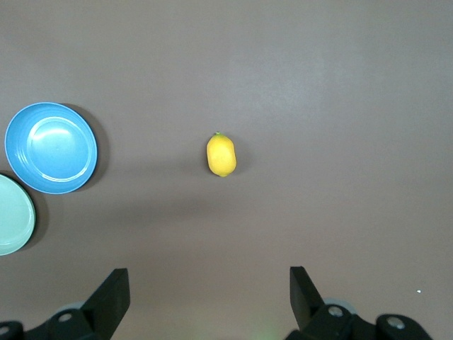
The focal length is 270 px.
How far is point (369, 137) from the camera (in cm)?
59.3
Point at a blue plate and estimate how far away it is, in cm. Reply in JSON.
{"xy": [52, 148], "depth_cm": 60.0}
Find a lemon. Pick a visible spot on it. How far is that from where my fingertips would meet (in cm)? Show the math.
Where the fingertips would meet: at (210, 270), depth ≈ 16.4 cm
Lemon: at (221, 155), depth ≈ 54.8 cm
Ahead = object depth - fingertip depth = 54.8 - 16.4 = 38.4 cm
Right of the fingertips ≈ -0.3 cm
Down from the fingertips ≈ -9.1 cm
Distance = √(ahead² + right² + down²) = √(38.4² + (-0.3)² + (-9.1)²) = 39.5 cm
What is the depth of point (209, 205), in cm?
62.8
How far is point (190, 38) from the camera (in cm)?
56.3
